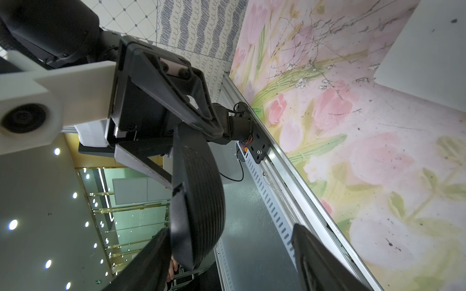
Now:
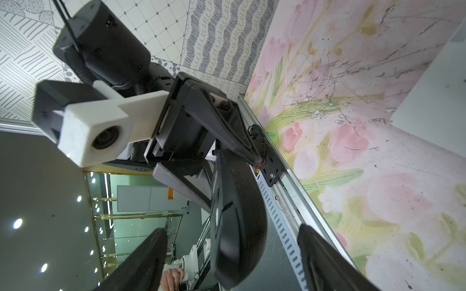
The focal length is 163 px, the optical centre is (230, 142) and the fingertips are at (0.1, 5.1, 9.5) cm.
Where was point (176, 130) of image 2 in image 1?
[129, 106]
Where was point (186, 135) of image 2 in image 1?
[146, 111]
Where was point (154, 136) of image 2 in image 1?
[110, 115]
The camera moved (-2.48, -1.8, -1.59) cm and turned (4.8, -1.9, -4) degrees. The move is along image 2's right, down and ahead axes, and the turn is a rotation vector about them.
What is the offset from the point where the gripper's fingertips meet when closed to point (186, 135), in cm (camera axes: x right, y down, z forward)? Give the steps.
In image 1: (146, 111)
Lens distortion: small
Without the rotation = (146, 111) rotated by (-4.8, 1.9, 4) degrees = (156, 120)
Disparity in x = 156 - 186 = -30 px
Pixels from centre = 156 - 230 = -74 px
Depth = (focal length * move right - pixels from centre * move ahead) / disparity = (163 * (-2.48) - (-74) * (-1.59)) / (-30) = (-404.24 - 117.66) / (-30) = -521.9 / (-30) = 17.4 cm
Right of the camera = (x - centre x) * depth / focal length = (186 - 230) * 17.4 / 163 = -4.7 cm
Down from the camera = (y - centre y) * depth / focal length = (135 - 142) * 17.4 / 163 = -0.7 cm
Offset = (right, down, depth) - fingertips = (-4.7, -0.7, 17.4) - (0.1, 5.1, 9.5) = (-4.8, -5.8, 7.9) cm
Is that point where the fingertips would close? no
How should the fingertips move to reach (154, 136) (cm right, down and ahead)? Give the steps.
In image 1: (110, 115)
Lens distortion: small
Without the rotation = (110, 115) rotated by (-4.8, 1.9, 4) degrees = (121, 122)
Disparity in x = 121 - 154 = -33 px
Pixels from centre = 121 - 230 = -109 px
Depth = (focal length * move right - pixels from centre * move ahead) / disparity = (163 * (-2.48) - (-109) * (-1.59)) / (-33) = (-404.24 - 173.31) / (-33) = -577.55 / (-33) = 17.5 cm
Right of the camera = (x - centre x) * depth / focal length = (154 - 230) * 17.5 / 163 = -8.2 cm
Down from the camera = (y - centre y) * depth / focal length = (136 - 142) * 17.5 / 163 = -0.6 cm
Offset = (right, down, depth) - fingertips = (-8.2, -0.6, 17.5) - (0.1, 5.1, 9.5) = (-8.3, -5.7, 8.0) cm
Is that point where the fingertips would close? no
